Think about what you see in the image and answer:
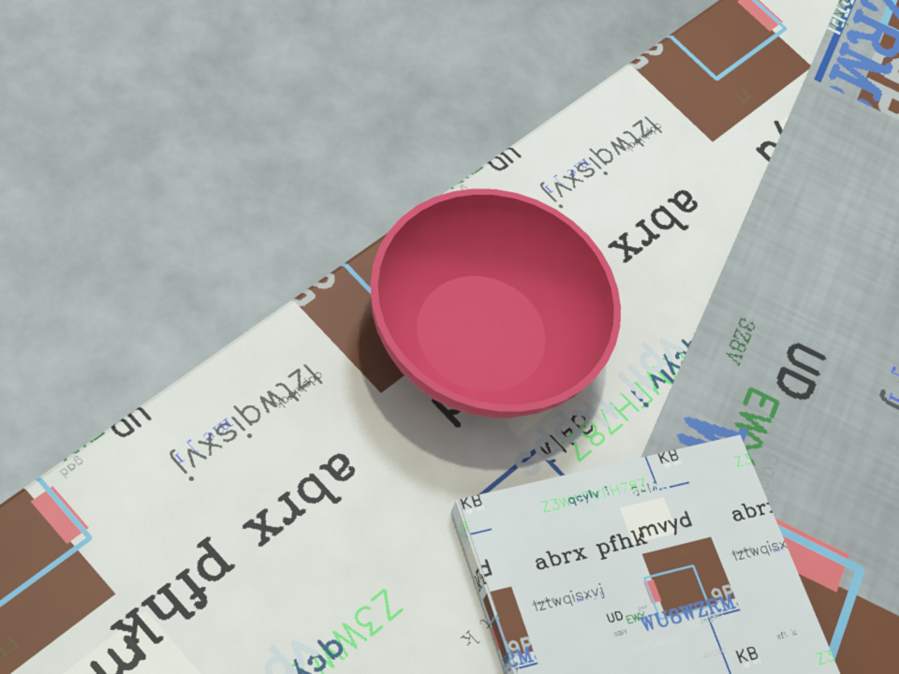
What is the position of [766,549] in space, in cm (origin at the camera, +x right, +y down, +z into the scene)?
(12.8, 8.6, 69.4)

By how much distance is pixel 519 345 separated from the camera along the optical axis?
2.383ft

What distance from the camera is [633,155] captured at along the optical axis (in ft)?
2.592

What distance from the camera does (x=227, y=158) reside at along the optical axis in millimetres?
1800

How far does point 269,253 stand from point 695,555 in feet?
3.669

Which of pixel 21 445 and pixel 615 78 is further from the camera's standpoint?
pixel 21 445

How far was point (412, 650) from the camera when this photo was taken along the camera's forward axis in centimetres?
65.8

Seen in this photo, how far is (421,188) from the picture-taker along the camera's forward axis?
1828 mm

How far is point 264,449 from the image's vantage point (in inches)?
27.02

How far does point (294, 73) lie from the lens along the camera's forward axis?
186.8 centimetres

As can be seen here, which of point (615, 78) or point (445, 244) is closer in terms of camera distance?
point (445, 244)

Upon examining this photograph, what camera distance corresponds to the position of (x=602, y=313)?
2.348 ft

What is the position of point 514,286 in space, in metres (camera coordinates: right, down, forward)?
(0.028, -0.022, 0.739)

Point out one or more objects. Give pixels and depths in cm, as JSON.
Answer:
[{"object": "bowl", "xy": [494, 302], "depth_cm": 73.4}]

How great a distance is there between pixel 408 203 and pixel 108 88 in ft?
1.111

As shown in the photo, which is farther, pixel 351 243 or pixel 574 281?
pixel 351 243

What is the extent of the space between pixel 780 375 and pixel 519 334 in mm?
117

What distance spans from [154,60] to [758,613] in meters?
1.305
